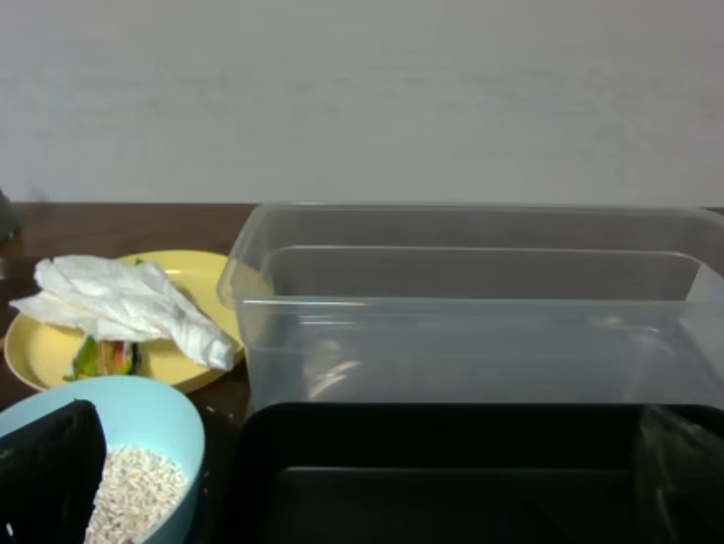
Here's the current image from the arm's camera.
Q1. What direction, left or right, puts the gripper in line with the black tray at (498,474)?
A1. right

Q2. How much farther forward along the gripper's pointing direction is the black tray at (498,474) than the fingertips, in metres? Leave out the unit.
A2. 0.145

